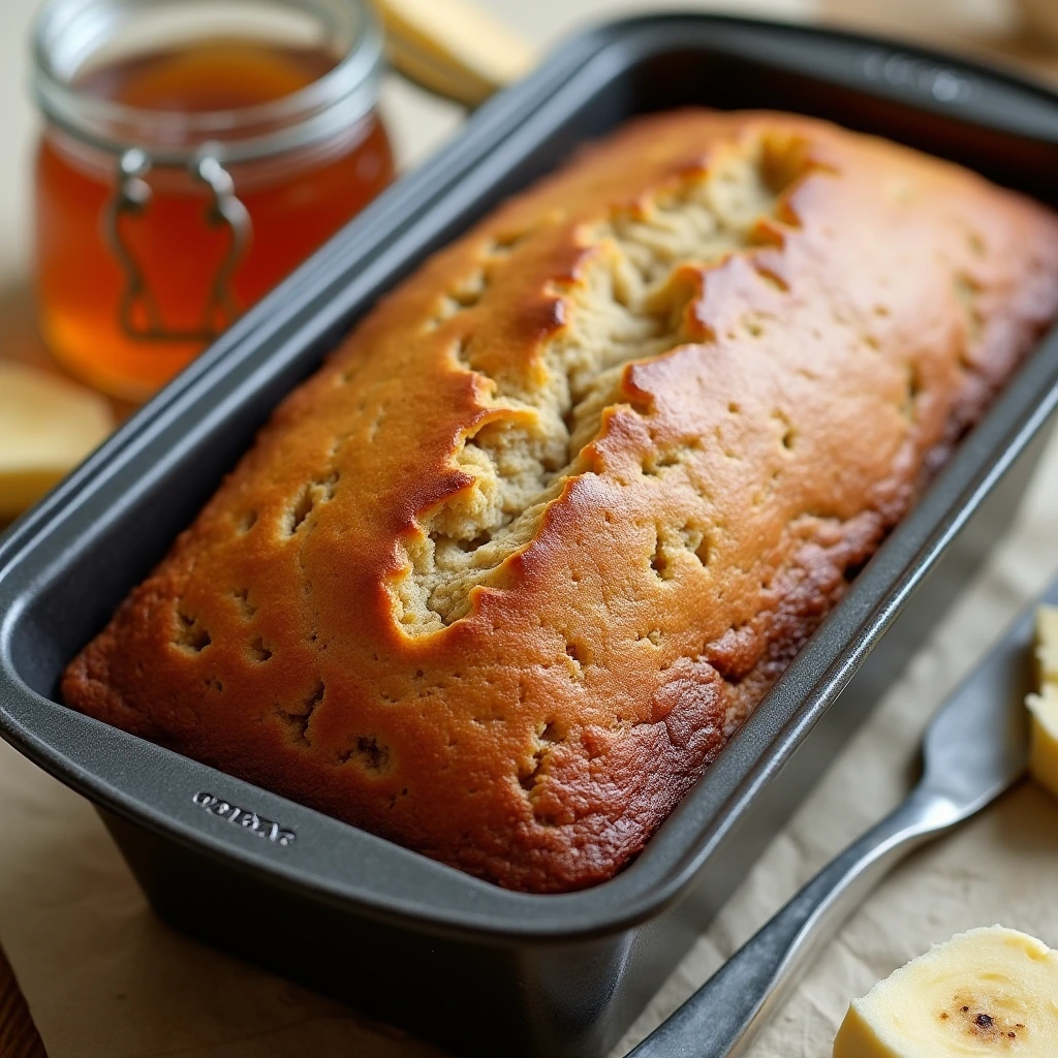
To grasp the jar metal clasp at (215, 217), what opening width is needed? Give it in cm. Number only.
3.1
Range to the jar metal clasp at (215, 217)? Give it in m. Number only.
0.498
